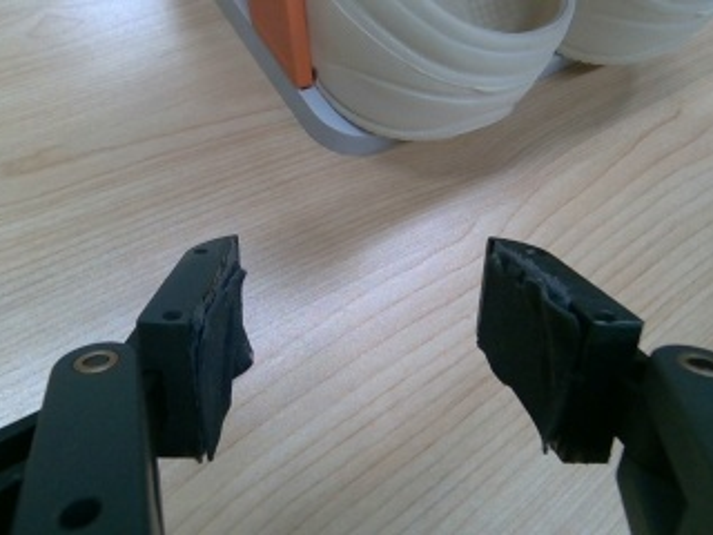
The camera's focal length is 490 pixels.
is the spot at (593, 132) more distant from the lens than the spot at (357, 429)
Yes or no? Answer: Yes.
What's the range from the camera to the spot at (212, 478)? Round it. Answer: Approximately 14 centimeters.
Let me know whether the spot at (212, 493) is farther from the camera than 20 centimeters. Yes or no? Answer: No.
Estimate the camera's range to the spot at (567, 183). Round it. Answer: Approximately 23 centimeters.
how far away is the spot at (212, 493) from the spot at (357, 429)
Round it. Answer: Approximately 5 centimeters.
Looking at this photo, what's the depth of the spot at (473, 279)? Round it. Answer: Approximately 19 centimeters.
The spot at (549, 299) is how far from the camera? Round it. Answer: Approximately 8 centimeters.
